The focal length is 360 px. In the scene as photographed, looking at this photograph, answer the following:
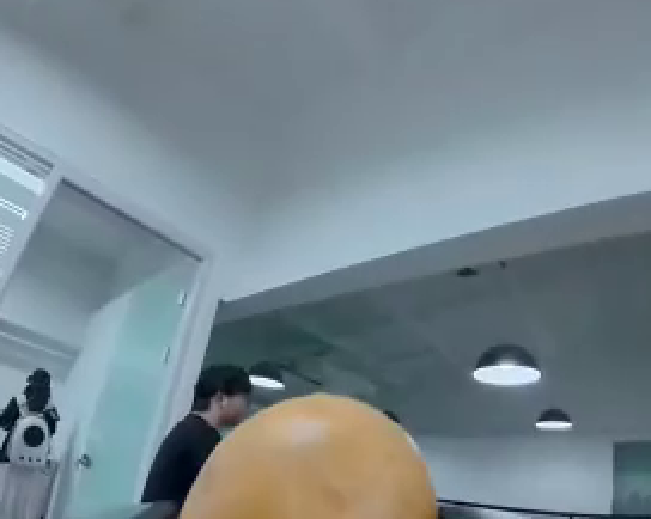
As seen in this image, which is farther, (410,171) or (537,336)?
(537,336)

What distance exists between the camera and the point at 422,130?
1.747 m

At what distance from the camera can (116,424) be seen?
182.6 cm

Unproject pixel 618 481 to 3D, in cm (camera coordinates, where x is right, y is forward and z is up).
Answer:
(468.1, 404.0, -316.4)

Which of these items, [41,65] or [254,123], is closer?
[41,65]

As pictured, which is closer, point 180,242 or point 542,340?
point 180,242

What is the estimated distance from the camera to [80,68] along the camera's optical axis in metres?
1.857

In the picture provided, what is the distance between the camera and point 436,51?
6.548ft

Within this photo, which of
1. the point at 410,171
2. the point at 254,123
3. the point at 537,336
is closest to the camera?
the point at 410,171

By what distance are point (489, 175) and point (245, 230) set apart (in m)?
1.549

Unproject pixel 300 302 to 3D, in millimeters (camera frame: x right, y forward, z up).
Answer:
(-133, 1910, -227)

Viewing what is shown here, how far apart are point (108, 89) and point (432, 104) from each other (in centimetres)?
184.9

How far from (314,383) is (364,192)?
3.953m

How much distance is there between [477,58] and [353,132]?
2.602 feet

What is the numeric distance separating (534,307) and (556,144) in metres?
3.173

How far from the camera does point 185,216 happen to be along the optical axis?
2.091 meters

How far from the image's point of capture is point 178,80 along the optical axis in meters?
2.337

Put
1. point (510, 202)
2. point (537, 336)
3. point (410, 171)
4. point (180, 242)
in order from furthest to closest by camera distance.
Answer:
point (537, 336) > point (180, 242) > point (410, 171) > point (510, 202)

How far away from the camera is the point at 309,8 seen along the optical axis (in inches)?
82.33

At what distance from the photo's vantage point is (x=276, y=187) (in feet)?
7.931

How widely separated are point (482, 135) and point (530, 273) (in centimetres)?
247.1

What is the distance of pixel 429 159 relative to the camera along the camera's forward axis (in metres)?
1.597

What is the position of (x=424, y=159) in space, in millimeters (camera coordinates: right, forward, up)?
(443, 1621, 458)
